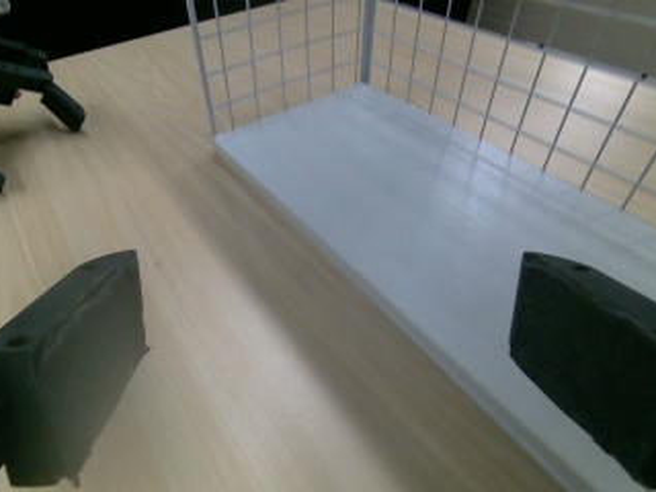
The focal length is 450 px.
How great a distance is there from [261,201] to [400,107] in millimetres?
152

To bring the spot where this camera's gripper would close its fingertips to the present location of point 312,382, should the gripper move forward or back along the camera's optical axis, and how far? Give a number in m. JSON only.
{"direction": "forward", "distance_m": 0.097}

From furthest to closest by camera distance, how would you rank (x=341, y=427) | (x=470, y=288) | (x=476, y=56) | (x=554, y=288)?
(x=476, y=56) → (x=470, y=288) → (x=341, y=427) → (x=554, y=288)

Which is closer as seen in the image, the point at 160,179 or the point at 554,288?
the point at 554,288

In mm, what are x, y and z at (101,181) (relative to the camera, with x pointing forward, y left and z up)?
(329, 175, 50)

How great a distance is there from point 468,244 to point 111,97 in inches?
14.89

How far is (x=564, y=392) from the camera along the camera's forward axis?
8.7cm

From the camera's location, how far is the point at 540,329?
92mm

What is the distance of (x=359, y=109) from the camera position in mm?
375

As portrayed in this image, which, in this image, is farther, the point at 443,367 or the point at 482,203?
the point at 482,203

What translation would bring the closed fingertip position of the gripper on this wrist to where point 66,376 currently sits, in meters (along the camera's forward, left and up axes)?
(-0.047, 0.039, -0.014)

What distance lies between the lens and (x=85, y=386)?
7.1cm

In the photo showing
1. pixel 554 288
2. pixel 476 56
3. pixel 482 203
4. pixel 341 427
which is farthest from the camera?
pixel 476 56

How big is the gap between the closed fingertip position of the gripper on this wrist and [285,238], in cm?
17.0

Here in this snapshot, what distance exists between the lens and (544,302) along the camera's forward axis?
9.0cm

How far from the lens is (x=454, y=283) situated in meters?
0.237

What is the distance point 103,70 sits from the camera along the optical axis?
0.484 meters

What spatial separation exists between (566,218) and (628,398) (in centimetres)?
22.3

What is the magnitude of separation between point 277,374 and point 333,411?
1.25 inches

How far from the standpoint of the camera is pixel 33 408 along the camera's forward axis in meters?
0.060

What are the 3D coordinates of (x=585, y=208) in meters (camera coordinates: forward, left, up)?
(0.280, -0.153, 0.023)

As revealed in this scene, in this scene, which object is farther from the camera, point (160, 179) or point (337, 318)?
point (160, 179)

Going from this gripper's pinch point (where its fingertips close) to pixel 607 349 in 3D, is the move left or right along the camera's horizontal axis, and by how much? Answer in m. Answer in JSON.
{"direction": "right", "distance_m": 0.047}

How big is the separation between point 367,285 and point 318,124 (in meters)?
0.168

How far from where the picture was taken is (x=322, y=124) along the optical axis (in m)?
0.356

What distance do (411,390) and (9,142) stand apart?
0.396 meters

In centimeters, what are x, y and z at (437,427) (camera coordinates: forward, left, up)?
(19.5, -4.6, -7.7)
